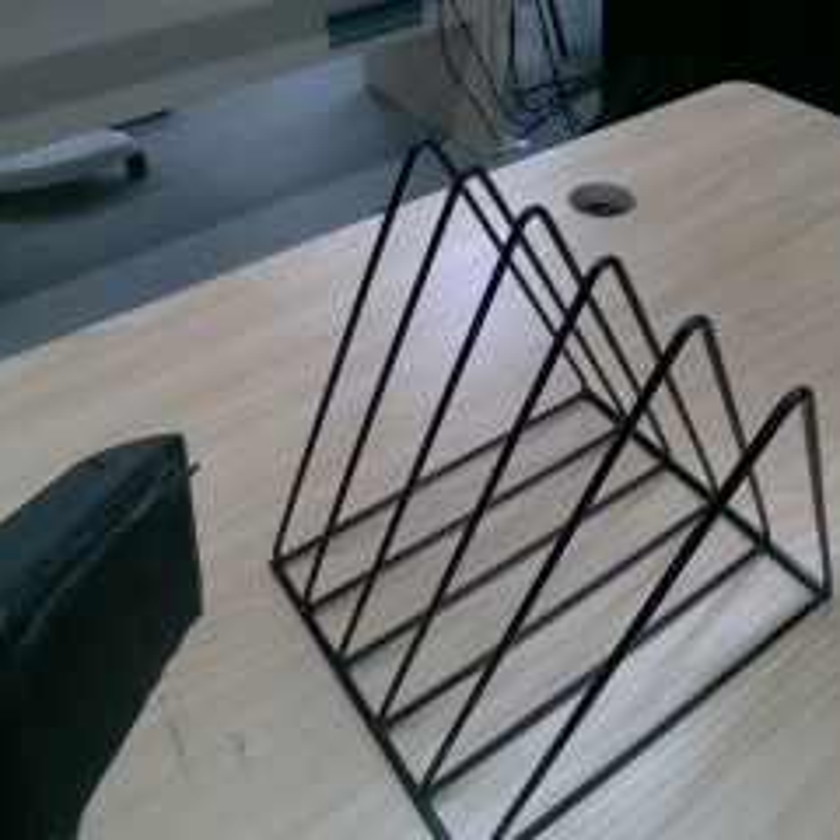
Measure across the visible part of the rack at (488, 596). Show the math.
True span ≈ 24.6 cm
Edges: (320, 405), (727, 685)
Apparent span = √((727 − 320)² + (685 − 405)²) = 494 px
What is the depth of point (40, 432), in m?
0.415
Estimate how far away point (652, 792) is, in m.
0.278
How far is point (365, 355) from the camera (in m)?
0.450
